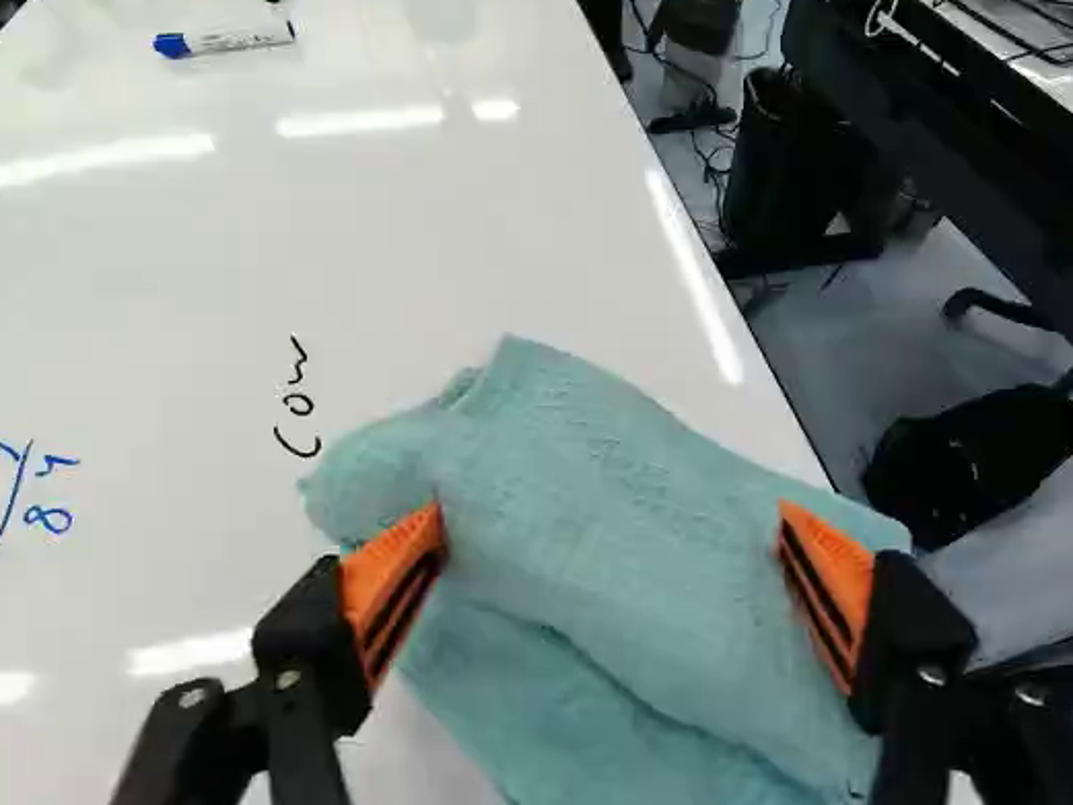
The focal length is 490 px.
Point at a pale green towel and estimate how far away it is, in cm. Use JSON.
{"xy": [608, 501], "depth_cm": 17.8}
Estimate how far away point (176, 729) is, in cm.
9.8
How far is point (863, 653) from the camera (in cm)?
12.1
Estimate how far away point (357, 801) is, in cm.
16.4
